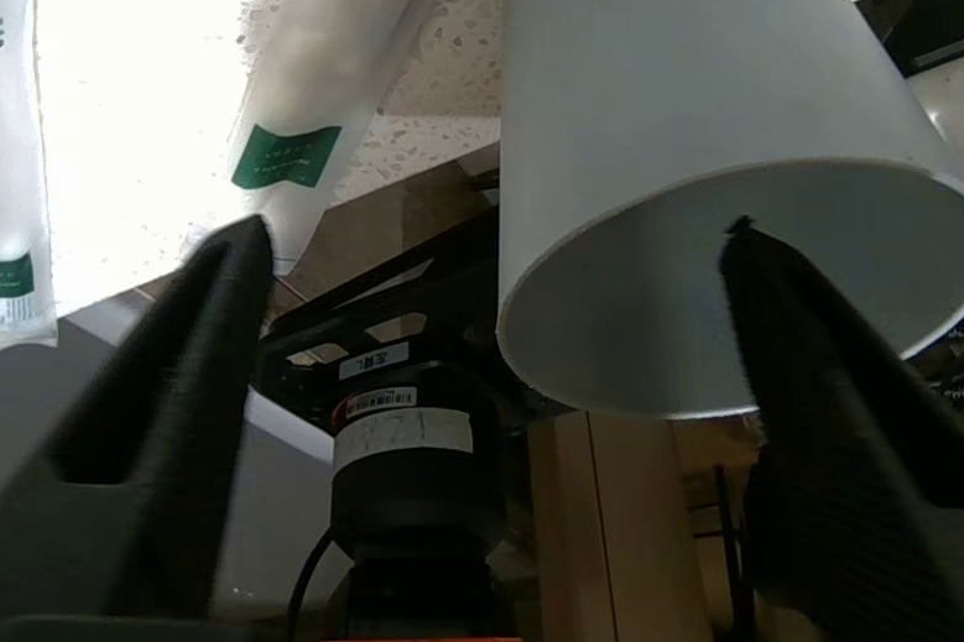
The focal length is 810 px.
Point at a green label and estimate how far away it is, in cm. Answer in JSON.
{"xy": [282, 158], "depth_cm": 24.4}
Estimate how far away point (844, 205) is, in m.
0.16
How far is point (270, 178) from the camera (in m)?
0.25
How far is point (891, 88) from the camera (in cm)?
11.5
